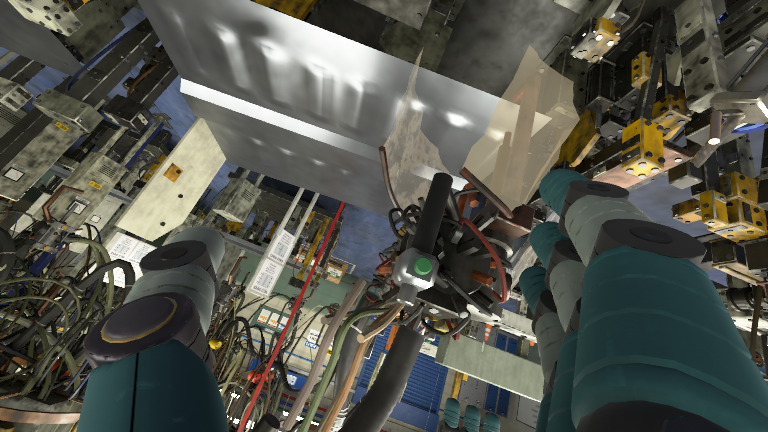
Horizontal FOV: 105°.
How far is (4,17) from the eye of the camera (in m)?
0.98

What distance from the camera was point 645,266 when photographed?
0.274 feet

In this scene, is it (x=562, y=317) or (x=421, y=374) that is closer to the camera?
(x=562, y=317)

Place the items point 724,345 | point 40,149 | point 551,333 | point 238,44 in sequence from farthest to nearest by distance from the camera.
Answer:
point 40,149
point 238,44
point 551,333
point 724,345

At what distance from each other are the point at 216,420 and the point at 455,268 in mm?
431

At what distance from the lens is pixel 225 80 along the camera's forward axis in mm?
897

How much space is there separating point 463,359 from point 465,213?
3.453ft

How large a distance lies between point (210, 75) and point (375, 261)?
480.6 centimetres

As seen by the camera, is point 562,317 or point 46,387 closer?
point 562,317

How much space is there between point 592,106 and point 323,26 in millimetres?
1075

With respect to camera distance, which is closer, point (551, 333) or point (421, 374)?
point (551, 333)

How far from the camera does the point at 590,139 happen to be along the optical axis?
82.2 centimetres

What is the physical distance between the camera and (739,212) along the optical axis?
73.0cm

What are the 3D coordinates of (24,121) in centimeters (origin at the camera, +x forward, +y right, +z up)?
(254.9, -310.6, 81.7)

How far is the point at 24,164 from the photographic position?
2703mm

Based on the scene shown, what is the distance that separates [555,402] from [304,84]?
889 millimetres

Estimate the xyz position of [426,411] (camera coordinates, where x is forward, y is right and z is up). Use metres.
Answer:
(6.643, 0.957, -4.402)

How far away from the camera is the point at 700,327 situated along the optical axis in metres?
0.06

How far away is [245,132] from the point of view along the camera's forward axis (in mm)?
1083

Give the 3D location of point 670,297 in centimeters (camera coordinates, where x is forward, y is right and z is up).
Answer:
(7.2, 7.0, -2.0)

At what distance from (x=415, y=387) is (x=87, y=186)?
22.801 feet

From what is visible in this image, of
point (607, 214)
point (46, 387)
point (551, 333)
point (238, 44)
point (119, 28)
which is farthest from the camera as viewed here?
point (46, 387)

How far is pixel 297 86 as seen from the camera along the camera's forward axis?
0.84m
